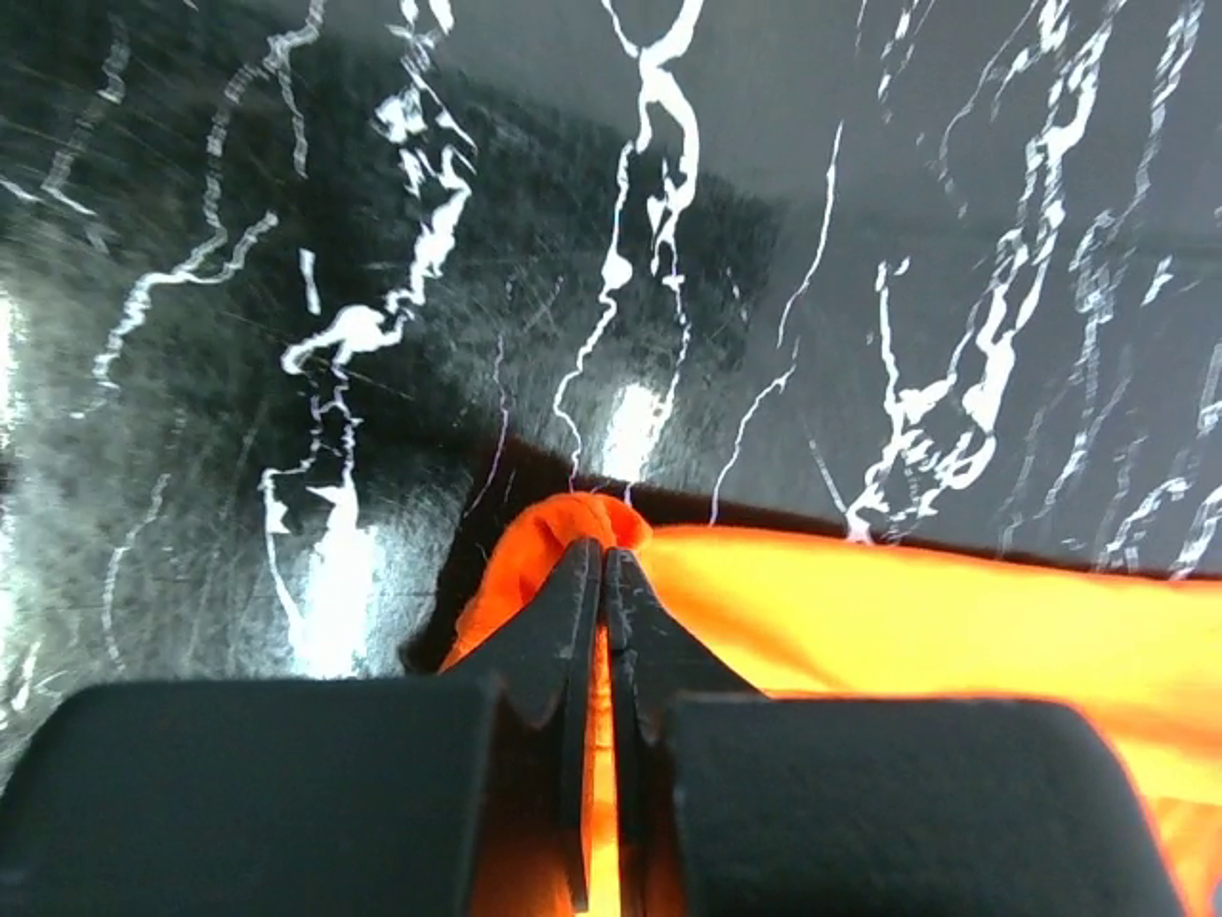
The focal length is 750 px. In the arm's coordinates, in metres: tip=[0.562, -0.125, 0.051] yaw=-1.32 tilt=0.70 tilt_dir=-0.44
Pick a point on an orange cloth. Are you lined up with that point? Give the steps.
Orange cloth: at (812, 616)
Where the gripper would land, going straight down: (562, 524)
Gap right in the picture ≈ 0.085 m
Gap up in the picture ≈ -0.050 m
Picture right, in the arm's axes = (cos(yaw), sin(yaw)) = (cos(-1.32), sin(-1.32)) = (0.248, -0.969)
Picture up, in the arm's axes = (-sin(yaw), cos(yaw)) = (0.969, 0.248)
Move = gap right × picture right + gap up × picture up = 0.085 × (0.248, -0.969) + (-0.050) × (0.969, 0.248) = (-0.027, -0.095) m
Target = tip + move = (0.562, -0.125) + (-0.027, -0.095) = (0.535, -0.220) m
Length of the move = √((-0.027)² + (-0.095)²) = 0.099 m
Lined up (within 0.02 m)? 0.099 ≥ 0.02, so no
